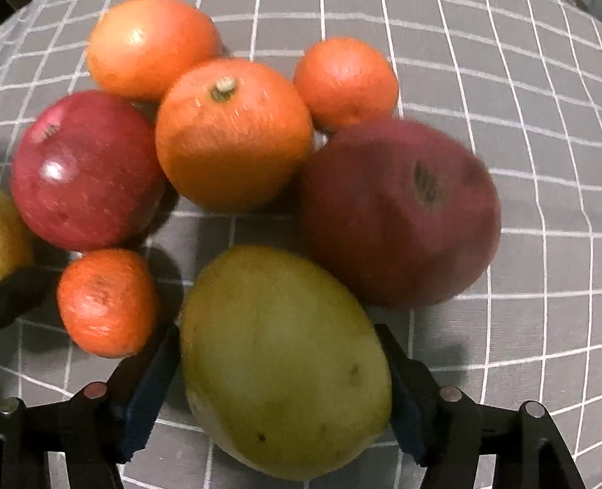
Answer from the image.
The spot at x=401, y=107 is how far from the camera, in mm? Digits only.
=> 150
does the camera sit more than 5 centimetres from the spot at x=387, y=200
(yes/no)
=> yes
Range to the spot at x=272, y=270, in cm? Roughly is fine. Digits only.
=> 9
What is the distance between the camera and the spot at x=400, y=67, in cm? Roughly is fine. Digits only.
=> 15
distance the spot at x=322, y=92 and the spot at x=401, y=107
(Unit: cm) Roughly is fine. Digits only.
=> 6
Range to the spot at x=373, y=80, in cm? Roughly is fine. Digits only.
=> 11
